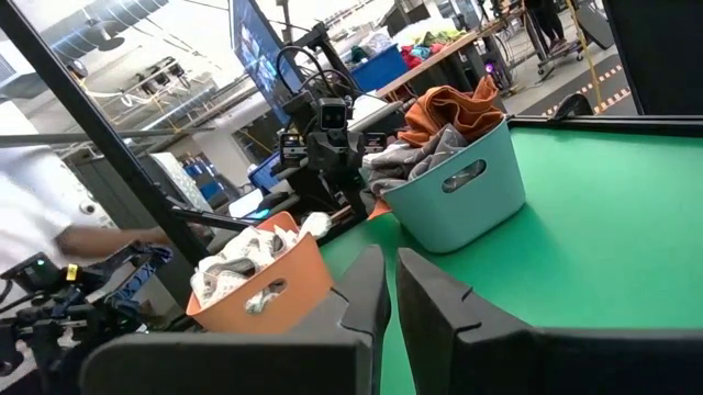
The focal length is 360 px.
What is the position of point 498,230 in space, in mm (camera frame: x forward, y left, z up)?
(449, -179, -39)

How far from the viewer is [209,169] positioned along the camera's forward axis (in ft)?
17.55

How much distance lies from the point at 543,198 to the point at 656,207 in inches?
5.11

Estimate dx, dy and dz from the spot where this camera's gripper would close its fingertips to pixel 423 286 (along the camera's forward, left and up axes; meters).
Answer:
(-0.031, -0.004, -0.001)

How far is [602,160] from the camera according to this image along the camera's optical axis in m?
0.46

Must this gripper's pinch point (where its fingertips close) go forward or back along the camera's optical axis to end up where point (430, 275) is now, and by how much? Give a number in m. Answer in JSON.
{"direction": "back", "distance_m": 0.026}

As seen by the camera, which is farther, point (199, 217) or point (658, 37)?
point (658, 37)

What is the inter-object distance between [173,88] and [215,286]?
5485 millimetres

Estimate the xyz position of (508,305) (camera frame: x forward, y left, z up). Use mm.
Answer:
(331, -142, -98)

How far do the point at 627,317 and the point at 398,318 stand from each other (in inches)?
8.50

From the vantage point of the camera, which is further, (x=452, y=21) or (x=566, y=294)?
(x=452, y=21)

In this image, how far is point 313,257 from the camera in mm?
427

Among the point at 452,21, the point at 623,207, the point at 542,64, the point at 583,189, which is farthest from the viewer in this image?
the point at 542,64

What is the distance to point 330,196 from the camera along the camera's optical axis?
3.693 feet

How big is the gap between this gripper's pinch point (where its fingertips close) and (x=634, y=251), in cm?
30.5

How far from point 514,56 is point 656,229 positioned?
5628 millimetres

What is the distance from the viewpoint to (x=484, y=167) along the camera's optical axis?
43.9cm

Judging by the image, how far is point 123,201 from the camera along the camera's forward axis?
10.060 ft

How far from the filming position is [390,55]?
2774 millimetres

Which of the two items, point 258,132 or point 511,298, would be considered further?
point 258,132

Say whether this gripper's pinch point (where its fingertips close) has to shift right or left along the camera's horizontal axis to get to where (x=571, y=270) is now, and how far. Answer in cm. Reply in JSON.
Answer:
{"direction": "right", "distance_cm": 18.8}

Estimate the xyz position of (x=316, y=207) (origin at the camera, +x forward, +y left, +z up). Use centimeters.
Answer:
(114.1, 12.6, -2.4)

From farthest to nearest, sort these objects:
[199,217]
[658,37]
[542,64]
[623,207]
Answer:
[542,64] > [658,37] > [199,217] > [623,207]

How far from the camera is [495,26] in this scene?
15.067 ft

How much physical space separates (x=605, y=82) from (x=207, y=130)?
4986 mm

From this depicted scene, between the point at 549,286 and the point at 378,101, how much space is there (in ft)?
3.40

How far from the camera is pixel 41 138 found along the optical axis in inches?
155.39
